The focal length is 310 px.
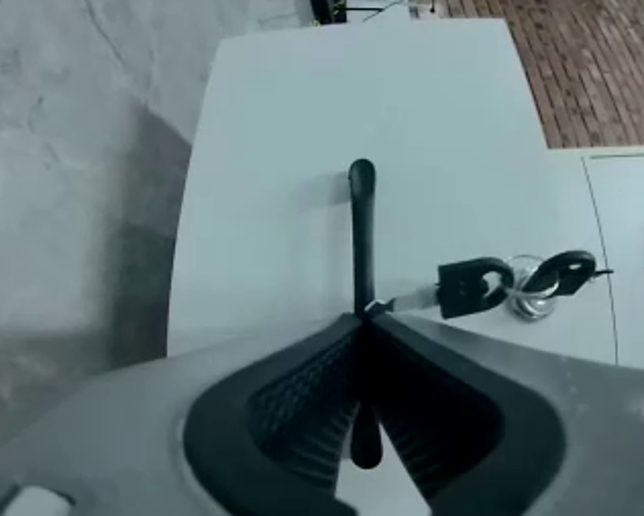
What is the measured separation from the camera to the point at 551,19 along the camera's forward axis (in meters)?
0.81

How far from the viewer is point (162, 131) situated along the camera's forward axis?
0.781 feet

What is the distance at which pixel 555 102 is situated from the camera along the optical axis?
2.611 feet

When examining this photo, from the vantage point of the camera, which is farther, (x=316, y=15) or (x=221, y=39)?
(x=316, y=15)

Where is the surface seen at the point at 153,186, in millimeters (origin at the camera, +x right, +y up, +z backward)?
(-139, 52, -238)

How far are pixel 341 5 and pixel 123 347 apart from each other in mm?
1259

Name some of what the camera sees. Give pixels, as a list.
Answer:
- thin black drawer handle (359,213)

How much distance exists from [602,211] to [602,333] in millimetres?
151

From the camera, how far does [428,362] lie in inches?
3.06

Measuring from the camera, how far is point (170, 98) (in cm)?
24.0

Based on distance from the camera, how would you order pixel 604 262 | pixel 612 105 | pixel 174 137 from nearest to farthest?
pixel 174 137
pixel 604 262
pixel 612 105

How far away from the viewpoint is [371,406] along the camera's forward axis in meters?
0.12

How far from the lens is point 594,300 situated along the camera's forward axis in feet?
0.95

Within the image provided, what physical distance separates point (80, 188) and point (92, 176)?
13 millimetres

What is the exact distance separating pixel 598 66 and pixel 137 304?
1.53 meters

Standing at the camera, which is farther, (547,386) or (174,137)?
(174,137)

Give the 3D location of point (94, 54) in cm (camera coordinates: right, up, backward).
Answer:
(-15.7, 12.0, -15.3)

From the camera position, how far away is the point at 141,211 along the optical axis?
22.8cm
